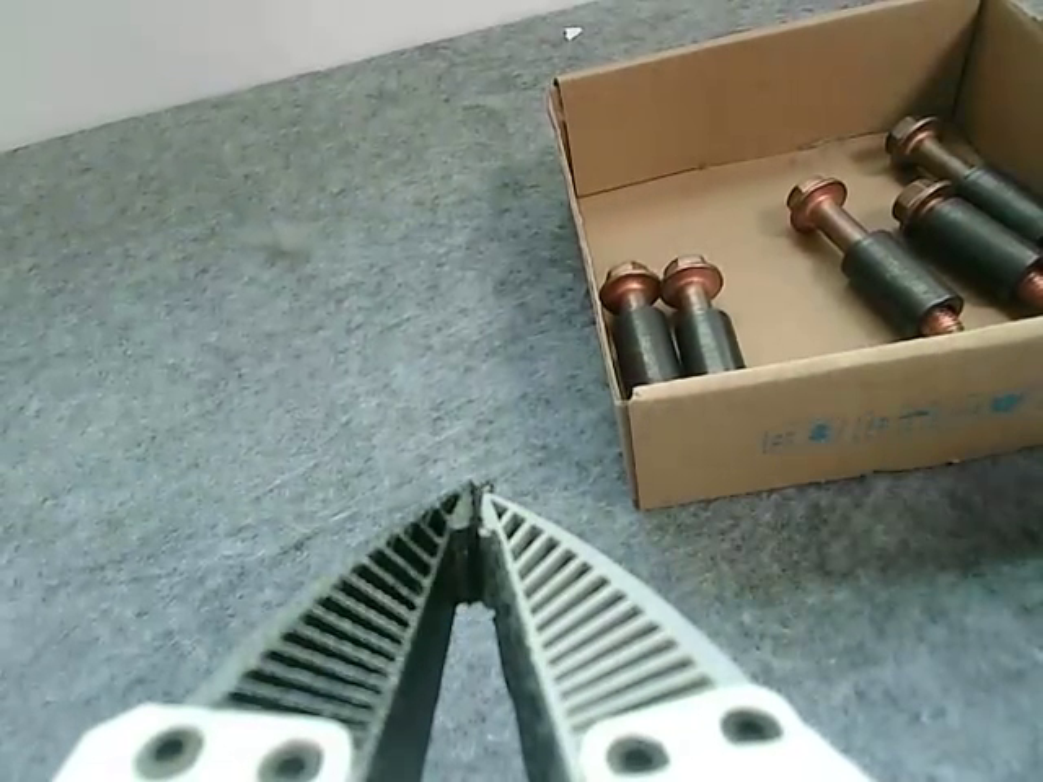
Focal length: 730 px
I'd like to know the width of the copper bolt at [631, 284]. Roughly is fine. Answer in a sentence.

It measures about 19 millimetres.

How far does the cardboard box at [686, 145] lie from the point of view of this shot? Roughly is fine. Answer in a sentence.

The camera is 285 millimetres from the cardboard box at [686, 145].

For this image, determine the depth of the copper bolt at [631, 284]. Roughly is fine. Answer in a sentence.

Its depth is about 243 millimetres.

